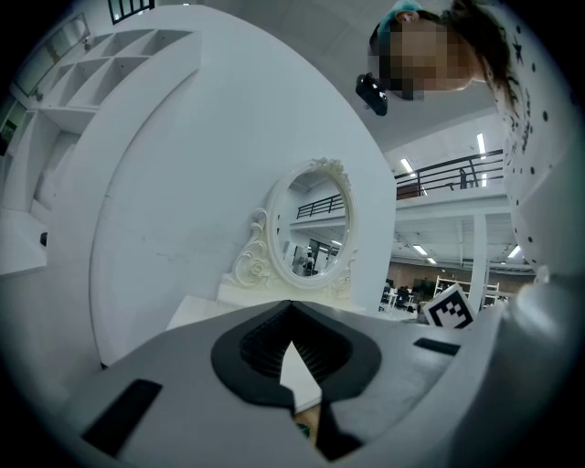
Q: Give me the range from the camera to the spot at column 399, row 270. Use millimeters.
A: It's roughly 5855 millimeters from the lens.
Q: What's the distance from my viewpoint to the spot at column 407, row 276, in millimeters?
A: Somewhere near 5466 millimeters.
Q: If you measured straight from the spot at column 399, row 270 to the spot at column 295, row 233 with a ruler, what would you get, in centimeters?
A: Approximately 774.2 centimeters.
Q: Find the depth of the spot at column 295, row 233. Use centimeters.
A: The camera is 66.2 centimeters from the spot at column 295, row 233.
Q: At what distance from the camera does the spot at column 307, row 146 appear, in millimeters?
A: It's 693 millimeters away.
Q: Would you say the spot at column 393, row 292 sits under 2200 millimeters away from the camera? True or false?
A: false
